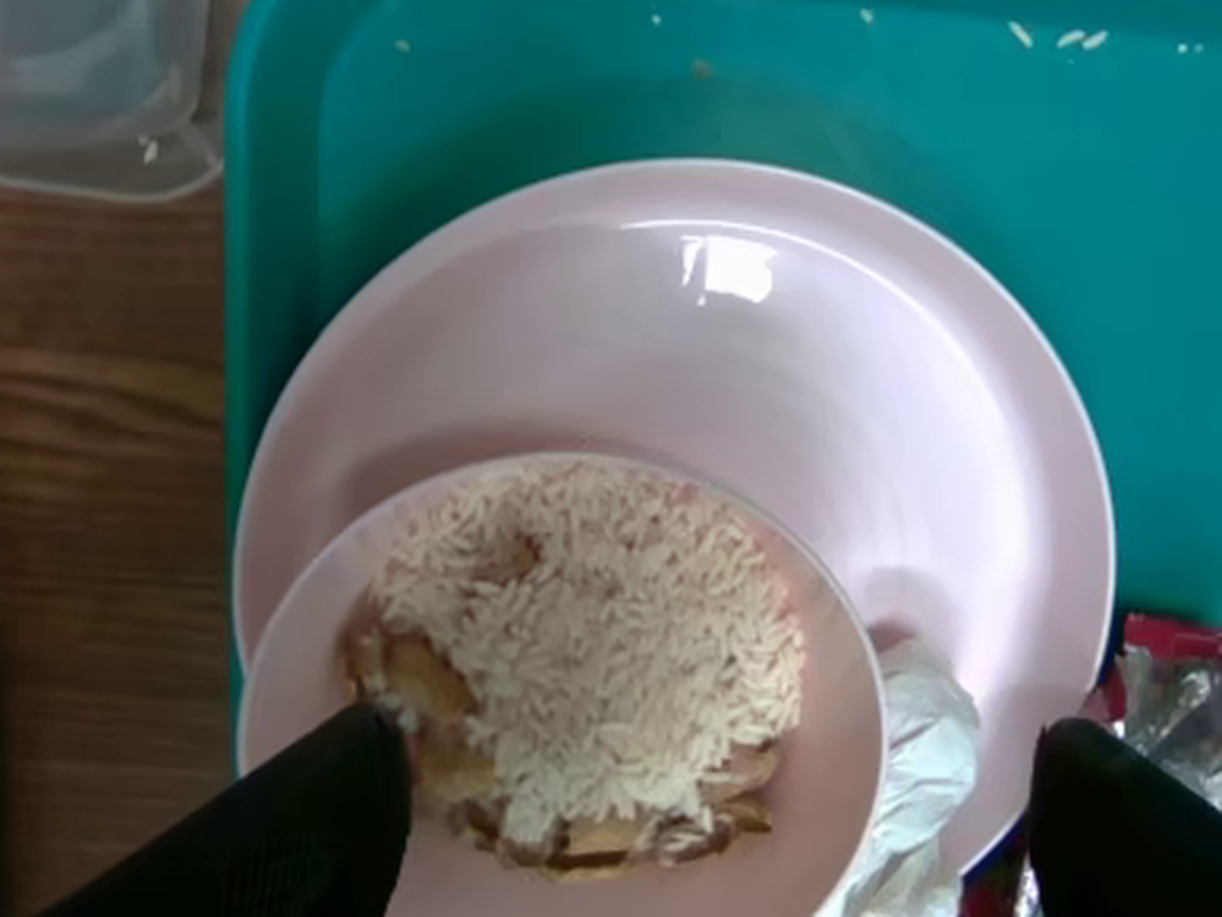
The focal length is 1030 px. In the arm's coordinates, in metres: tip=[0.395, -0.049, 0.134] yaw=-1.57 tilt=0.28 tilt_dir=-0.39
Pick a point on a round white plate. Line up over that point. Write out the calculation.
Round white plate: at (703, 316)
Where the gripper would land: (654, 430)
Gap right in the image ≈ 0.010 m
Gap up in the image ≈ 0.026 m
Image right, in the arm's axes = (cos(yaw), sin(yaw)) = (cos(-1.57), sin(-1.57)) = (0.001, -1.000)
Image up, in the arm's axes = (-sin(yaw), cos(yaw)) = (1.000, 0.001)
Move = gap right · image right + gap up · image up = 0.010 · (0.001, -1.000) + 0.026 · (1.000, 0.001) = (0.026, -0.010) m
New position = tip + move = (0.395, -0.049) + (0.026, -0.010) = (0.421, -0.059) m
Length of the move = √(0.026² + (-0.010)²) = 0.028 m
Lined up before moving (within 0.02 m)? 0.028 ≥ 0.02, so no
